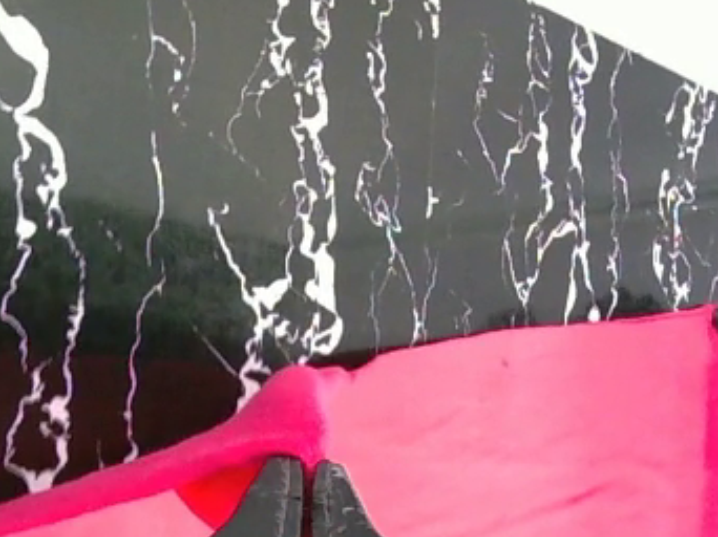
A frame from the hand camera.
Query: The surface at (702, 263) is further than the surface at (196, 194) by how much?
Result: approximately 0.274 metres
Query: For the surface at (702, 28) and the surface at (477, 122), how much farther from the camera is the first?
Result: approximately 0.073 metres
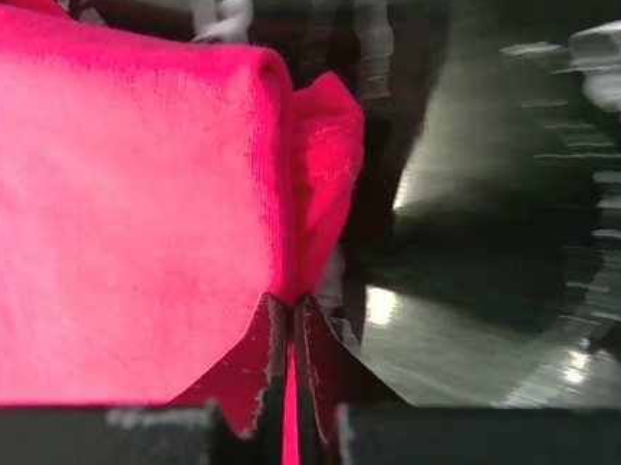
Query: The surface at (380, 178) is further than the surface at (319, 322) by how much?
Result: approximately 0.020 metres
